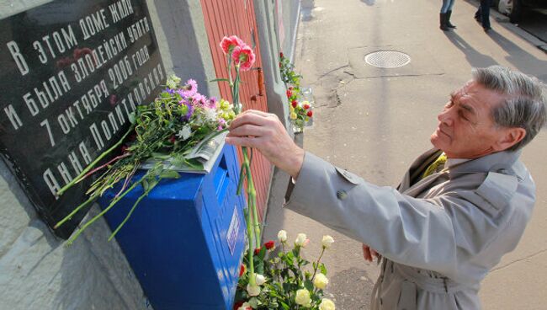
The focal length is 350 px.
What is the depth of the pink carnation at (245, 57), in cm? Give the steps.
Endpoints: (244, 44), (244, 70)
True size ≈ 10.0 cm
Size in the image = 70 - 44 = 26 px
Distance = focal length × true size / size in the image = 350 × 10.0 / 26 = 134.6 cm
